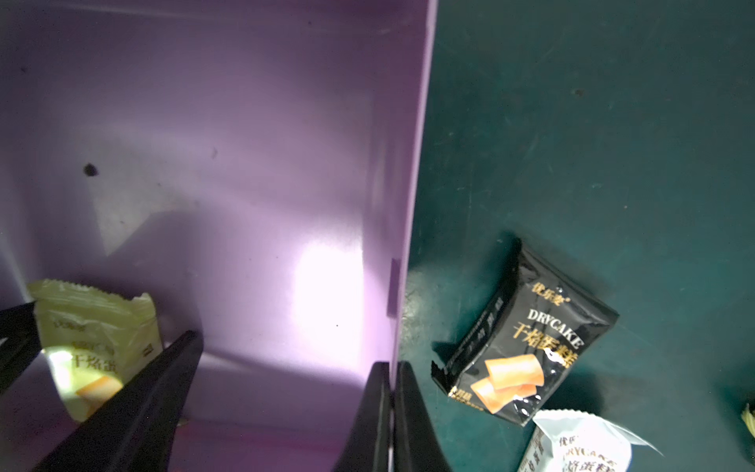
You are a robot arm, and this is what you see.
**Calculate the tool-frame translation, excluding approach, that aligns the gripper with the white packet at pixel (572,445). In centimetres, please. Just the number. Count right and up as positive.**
+9.4, -6.0

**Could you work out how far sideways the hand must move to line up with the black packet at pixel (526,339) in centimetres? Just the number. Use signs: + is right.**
+6.2

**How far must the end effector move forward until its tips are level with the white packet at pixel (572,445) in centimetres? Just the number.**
1.2

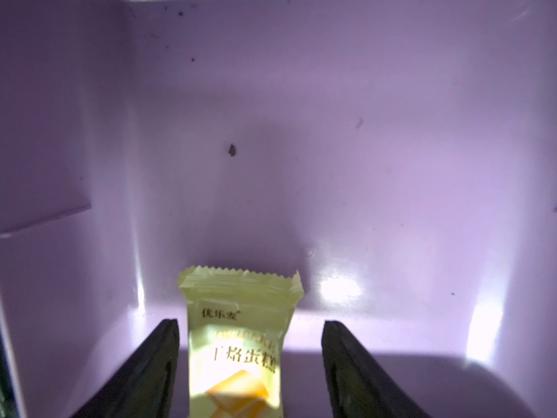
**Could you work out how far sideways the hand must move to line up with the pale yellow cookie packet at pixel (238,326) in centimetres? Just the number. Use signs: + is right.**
-0.6

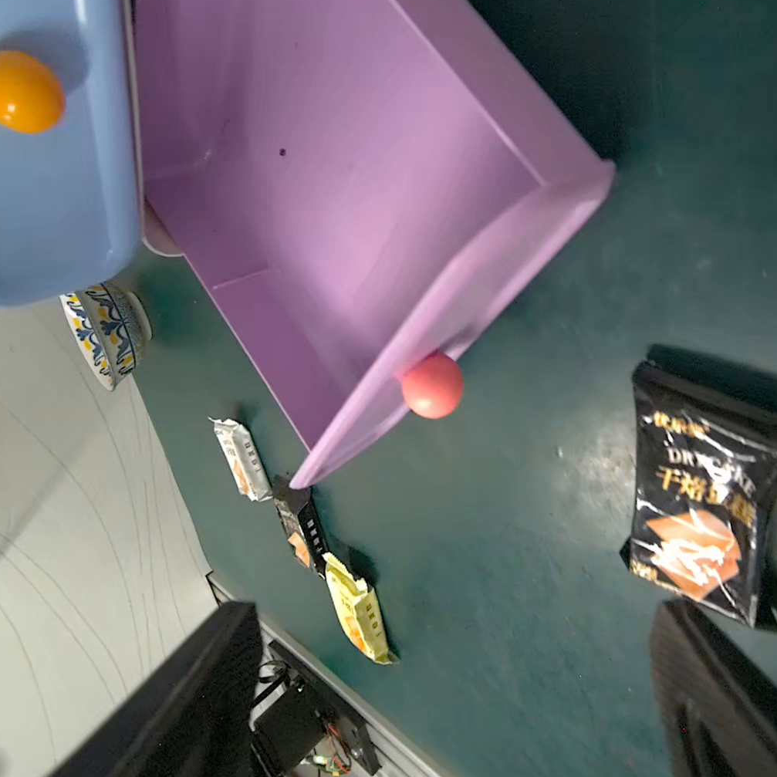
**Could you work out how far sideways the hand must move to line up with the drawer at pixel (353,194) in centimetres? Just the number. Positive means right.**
-4.1

